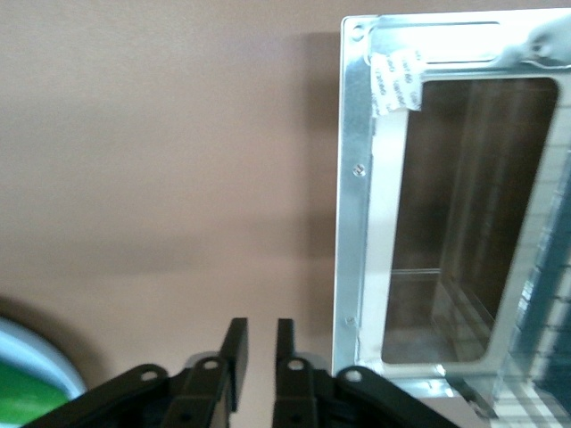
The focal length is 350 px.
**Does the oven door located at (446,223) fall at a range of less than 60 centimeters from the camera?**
yes

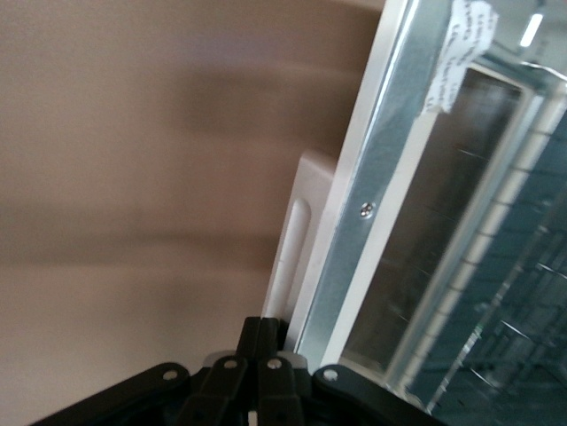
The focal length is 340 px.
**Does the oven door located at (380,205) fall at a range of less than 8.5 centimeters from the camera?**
no

